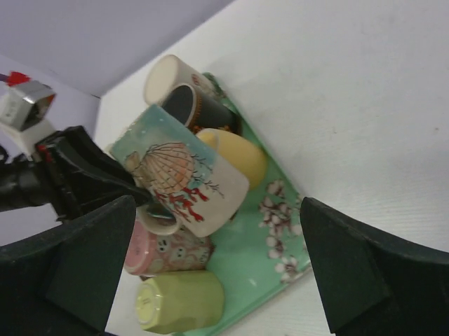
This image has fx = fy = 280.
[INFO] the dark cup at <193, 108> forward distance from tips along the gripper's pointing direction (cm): 24.1
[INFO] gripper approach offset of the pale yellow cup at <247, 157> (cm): 18.2
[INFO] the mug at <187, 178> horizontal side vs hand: left
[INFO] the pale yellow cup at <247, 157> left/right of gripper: right
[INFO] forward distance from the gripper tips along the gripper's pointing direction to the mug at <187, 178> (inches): 3.6
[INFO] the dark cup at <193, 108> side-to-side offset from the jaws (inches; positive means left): 1.5
